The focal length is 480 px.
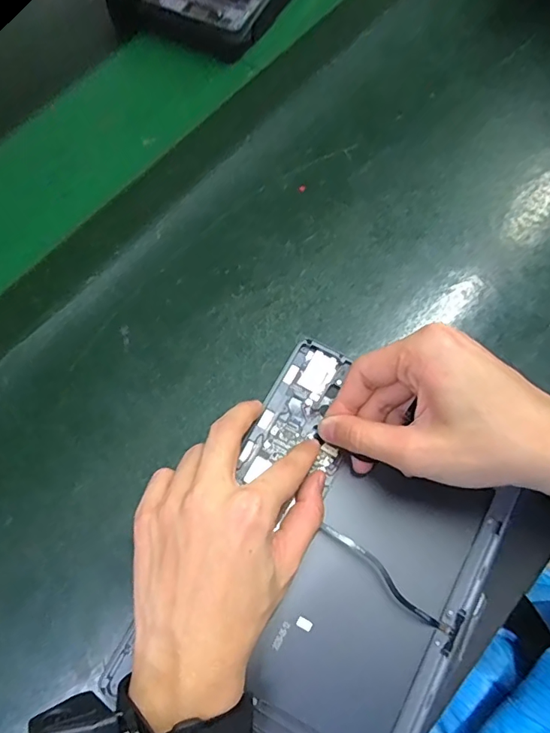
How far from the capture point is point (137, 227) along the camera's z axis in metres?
0.405

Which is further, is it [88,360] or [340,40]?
[340,40]

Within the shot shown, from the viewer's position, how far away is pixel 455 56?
0.510 m

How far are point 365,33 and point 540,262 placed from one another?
0.269 meters

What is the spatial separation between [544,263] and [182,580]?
36.6 cm

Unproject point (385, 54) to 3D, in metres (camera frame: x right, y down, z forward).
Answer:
(0.092, -0.266, 0.500)

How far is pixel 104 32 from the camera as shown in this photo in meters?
0.534

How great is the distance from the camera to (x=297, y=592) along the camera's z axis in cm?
26.9

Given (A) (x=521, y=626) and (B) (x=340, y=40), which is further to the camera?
(B) (x=340, y=40)

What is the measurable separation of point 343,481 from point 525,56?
1.430ft

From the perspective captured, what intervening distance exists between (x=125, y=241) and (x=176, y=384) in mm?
132

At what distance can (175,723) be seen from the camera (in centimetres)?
18.4

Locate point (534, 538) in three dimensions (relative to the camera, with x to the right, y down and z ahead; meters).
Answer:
(0.155, 0.108, 0.288)

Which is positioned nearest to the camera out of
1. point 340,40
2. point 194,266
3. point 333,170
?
point 194,266

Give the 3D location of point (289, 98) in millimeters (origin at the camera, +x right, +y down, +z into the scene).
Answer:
(8, -224, 475)

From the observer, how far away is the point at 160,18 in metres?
0.518

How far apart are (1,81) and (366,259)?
0.427m

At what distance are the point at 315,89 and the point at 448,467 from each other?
374 millimetres

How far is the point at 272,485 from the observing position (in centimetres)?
23.8

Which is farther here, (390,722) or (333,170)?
(333,170)

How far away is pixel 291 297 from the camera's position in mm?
387

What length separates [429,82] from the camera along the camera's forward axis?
48.9 centimetres

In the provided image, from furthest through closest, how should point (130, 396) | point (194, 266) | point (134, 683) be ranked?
1. point (194, 266)
2. point (130, 396)
3. point (134, 683)
